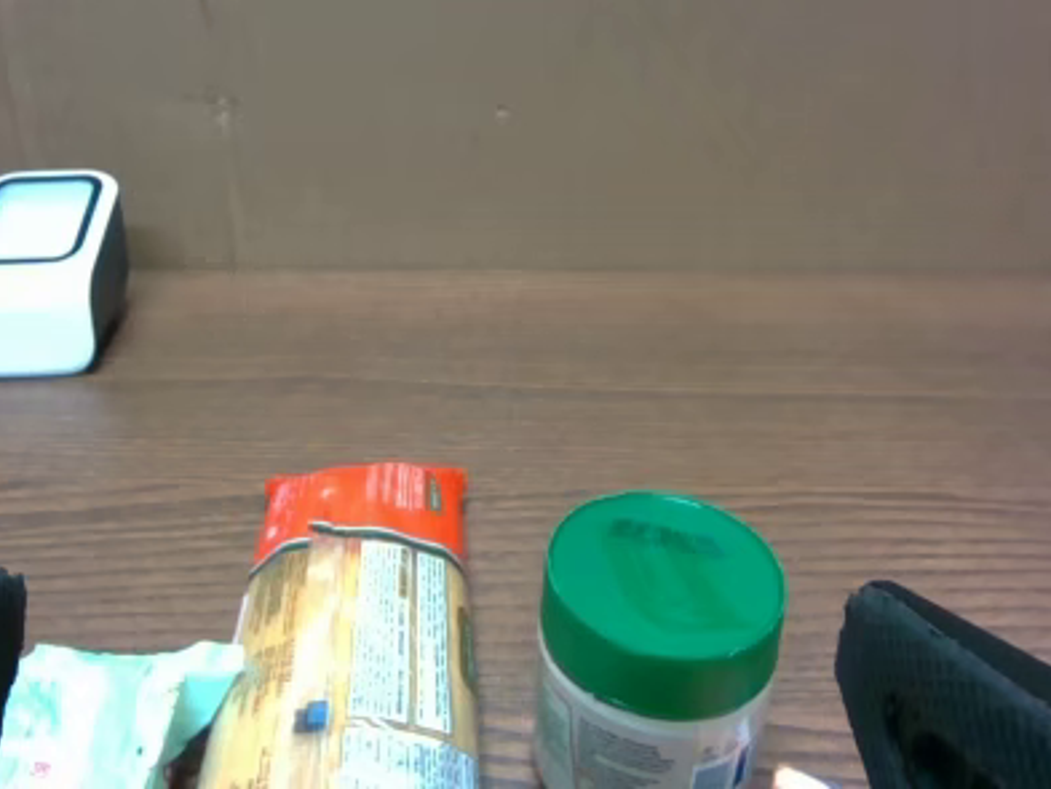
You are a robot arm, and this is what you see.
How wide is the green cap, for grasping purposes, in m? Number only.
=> 0.061
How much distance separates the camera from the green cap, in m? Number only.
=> 0.235
